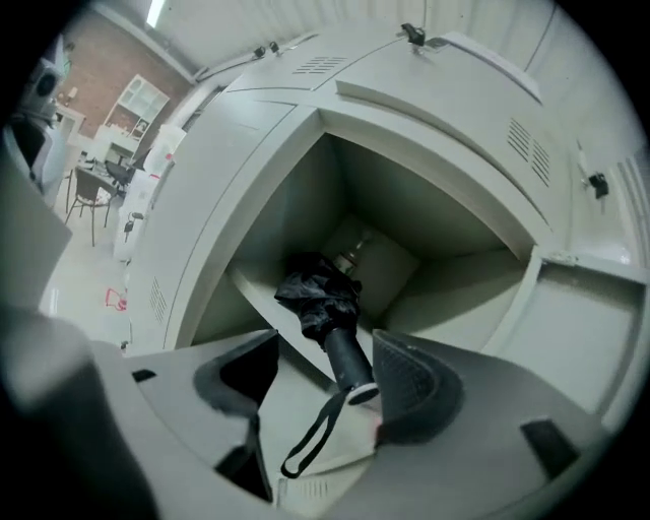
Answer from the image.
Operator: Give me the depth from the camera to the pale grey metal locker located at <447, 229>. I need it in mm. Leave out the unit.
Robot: 203
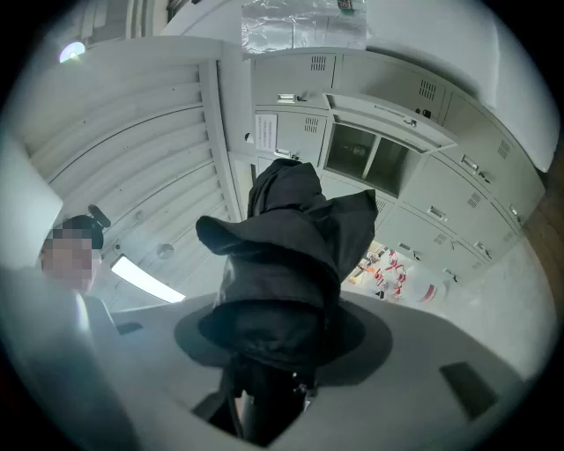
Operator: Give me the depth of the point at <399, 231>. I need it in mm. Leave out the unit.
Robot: 619
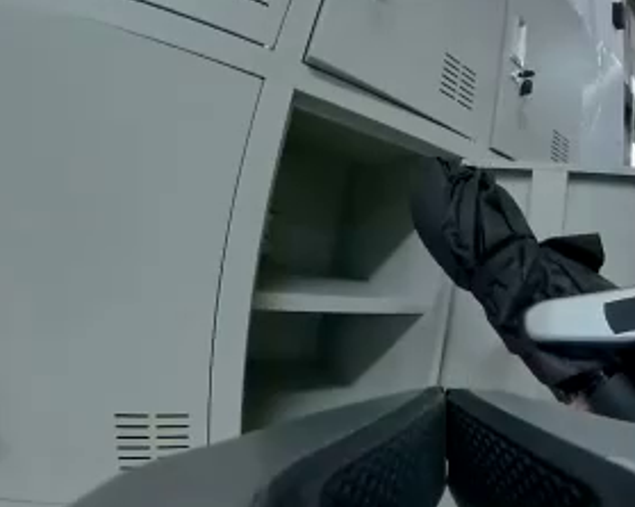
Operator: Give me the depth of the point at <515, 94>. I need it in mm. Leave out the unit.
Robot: 450
